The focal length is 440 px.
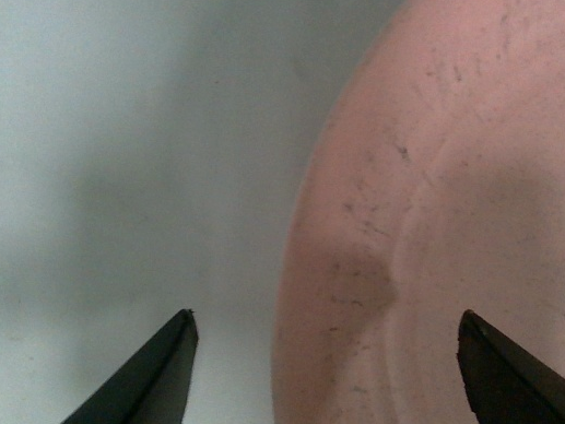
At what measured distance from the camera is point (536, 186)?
11.8 cm

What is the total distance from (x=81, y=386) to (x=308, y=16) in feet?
0.38

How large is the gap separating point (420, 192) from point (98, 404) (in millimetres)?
88

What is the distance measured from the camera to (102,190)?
4.55 inches

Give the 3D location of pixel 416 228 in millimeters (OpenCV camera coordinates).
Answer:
(35, 4, 115)

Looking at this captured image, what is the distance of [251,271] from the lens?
11.5cm

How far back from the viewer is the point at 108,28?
11.8 cm

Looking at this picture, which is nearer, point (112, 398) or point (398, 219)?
point (112, 398)

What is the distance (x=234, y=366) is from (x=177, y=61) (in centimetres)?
8.3

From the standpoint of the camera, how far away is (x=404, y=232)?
0.375ft

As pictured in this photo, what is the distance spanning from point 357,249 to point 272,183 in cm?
2.8

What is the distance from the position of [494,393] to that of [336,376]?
37 millimetres

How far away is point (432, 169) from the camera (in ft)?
0.38

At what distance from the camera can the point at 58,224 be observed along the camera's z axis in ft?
0.38

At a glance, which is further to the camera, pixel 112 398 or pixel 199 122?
pixel 199 122

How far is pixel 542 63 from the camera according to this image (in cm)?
11.5

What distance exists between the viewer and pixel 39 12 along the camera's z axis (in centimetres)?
11.8

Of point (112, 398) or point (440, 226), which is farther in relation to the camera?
point (440, 226)

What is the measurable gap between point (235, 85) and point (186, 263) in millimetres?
50

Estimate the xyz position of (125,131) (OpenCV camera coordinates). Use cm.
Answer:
(-4.2, -2.2, 11.7)

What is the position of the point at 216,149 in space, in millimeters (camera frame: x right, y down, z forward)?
(-18, -17, 118)
